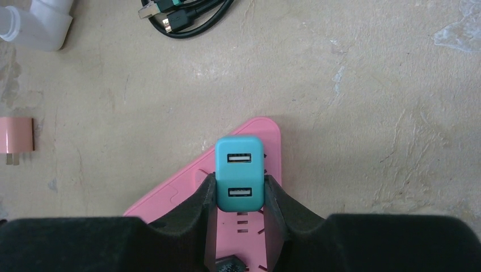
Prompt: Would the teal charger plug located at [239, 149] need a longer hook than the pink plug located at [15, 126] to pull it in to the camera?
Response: no

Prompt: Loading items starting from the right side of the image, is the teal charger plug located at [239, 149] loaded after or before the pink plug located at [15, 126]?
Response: before

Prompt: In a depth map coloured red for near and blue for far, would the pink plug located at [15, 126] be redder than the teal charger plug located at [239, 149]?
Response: no

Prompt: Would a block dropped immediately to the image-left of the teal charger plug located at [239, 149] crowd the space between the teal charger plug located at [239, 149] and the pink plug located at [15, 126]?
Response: yes

